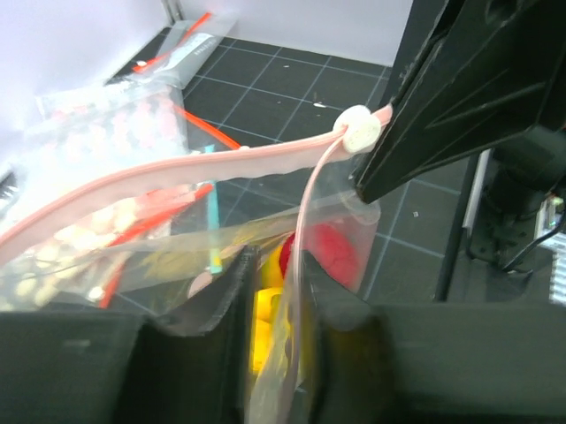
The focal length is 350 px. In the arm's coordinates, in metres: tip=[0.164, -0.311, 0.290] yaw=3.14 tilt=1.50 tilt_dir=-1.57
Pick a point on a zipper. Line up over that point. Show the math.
Zipper: pixel (221, 163)
Spot straight below the gripper: (310, 378)
Offset right in the image ≈ -0.014 m
Offset up in the image ≈ 0.017 m
Image right, in the arm's axes = (cos(yaw), sin(yaw)) = (cos(3.14), sin(3.14)) = (-1.000, 0.002)
Image up, in the arm's axes = (-sin(yaw), cos(yaw)) = (-0.002, -1.000)
Move = offset right × image right + offset up × image up = -0.014 × (-1.000, 0.002) + 0.017 × (-0.002, -1.000) = (0.014, -0.017) m
New position = tip + move = (0.164, -0.311) + (0.014, -0.017) = (0.178, -0.328) m
Length of the move = √(0.014² + (-0.017)²) = 0.022 m
Lined up to begin with (within 0.02 m)? 0.022 ≥ 0.02, so no
